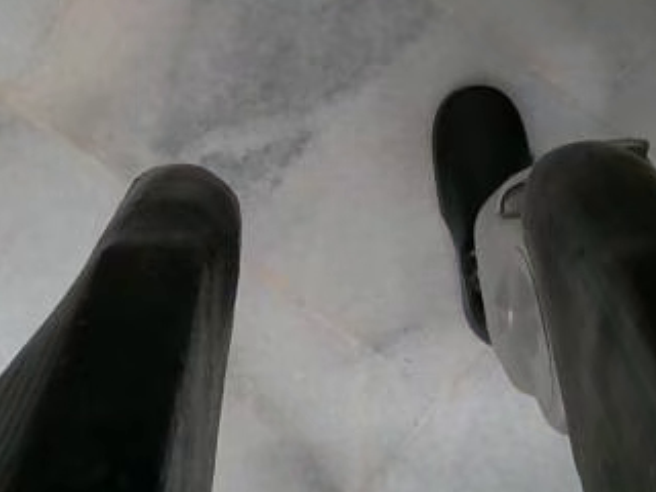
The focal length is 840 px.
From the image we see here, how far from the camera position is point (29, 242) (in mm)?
678

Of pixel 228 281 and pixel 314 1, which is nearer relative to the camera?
pixel 228 281

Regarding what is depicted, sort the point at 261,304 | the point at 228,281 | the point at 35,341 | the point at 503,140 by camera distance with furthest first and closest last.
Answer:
the point at 261,304 > the point at 503,140 > the point at 228,281 > the point at 35,341

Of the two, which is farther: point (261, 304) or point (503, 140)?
point (261, 304)

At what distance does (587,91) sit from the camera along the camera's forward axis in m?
0.609

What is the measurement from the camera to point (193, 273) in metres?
0.073

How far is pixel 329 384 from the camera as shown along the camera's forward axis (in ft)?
2.225

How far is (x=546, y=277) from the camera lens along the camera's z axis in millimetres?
95

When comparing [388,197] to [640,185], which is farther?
[388,197]

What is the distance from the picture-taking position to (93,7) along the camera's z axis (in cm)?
62.7

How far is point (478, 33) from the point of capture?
0.606 meters

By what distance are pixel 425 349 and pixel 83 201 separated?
296 mm

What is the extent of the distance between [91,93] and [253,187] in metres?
0.147

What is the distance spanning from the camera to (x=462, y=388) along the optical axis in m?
0.669

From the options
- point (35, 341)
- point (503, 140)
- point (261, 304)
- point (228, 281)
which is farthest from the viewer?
point (261, 304)

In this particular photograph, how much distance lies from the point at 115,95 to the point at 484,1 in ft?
0.957

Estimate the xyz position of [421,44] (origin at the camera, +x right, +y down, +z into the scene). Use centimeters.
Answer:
(6.9, -15.1, 61.1)

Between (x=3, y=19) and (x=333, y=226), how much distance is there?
30.6 cm

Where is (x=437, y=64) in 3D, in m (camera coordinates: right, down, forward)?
(0.082, -0.136, 0.613)

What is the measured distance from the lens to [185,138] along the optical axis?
25.34 inches

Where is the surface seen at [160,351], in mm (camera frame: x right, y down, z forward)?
(-13, 8, 65)

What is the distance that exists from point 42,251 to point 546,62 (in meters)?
0.424

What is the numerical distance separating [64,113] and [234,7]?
0.527 ft
